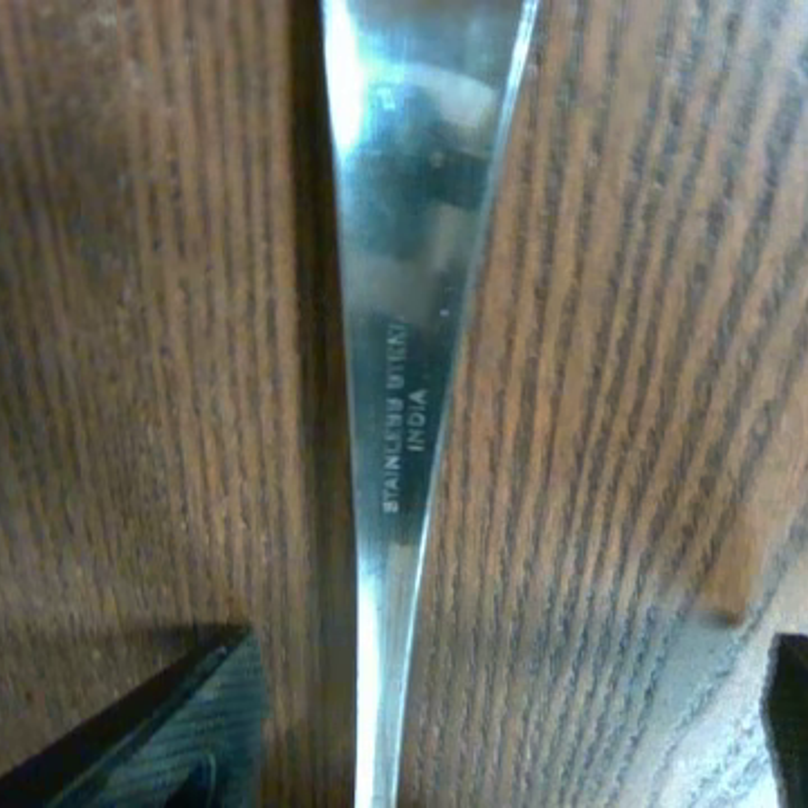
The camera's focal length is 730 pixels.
- Robot: what's my move to the shiny metal utensil at (x=425, y=54) in my own frame, on all axes?
- left: 1 cm / up: 7 cm / forward: 0 cm
